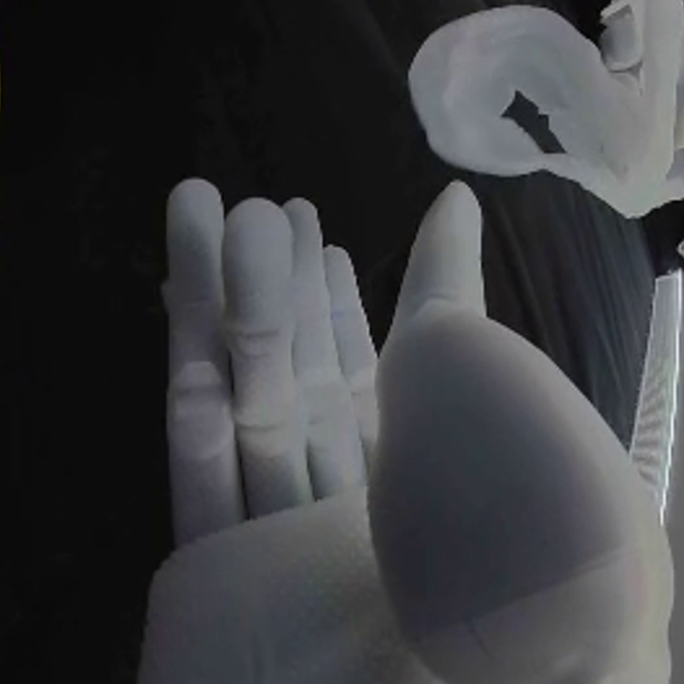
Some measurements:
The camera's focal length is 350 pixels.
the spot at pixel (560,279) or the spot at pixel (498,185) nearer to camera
spot at pixel (498,185)
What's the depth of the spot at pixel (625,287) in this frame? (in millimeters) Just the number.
1490
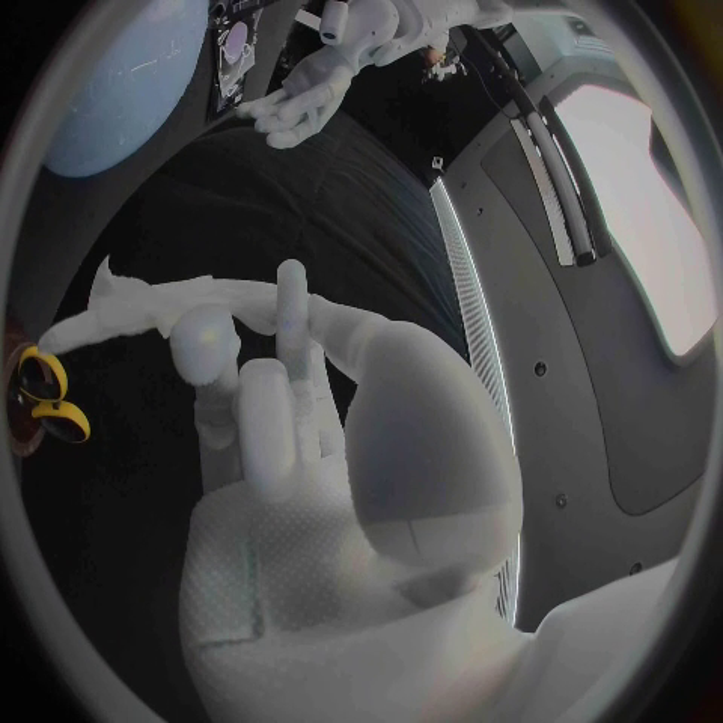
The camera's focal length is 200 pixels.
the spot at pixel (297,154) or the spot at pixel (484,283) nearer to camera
spot at pixel (297,154)
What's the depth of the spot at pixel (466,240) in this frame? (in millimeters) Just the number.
1694
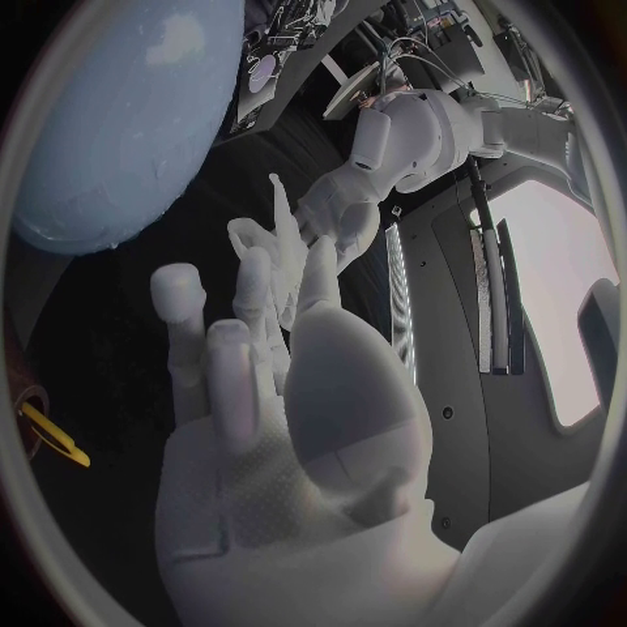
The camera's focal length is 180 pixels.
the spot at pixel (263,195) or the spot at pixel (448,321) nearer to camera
spot at pixel (263,195)
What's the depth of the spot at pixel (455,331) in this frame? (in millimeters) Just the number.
1201
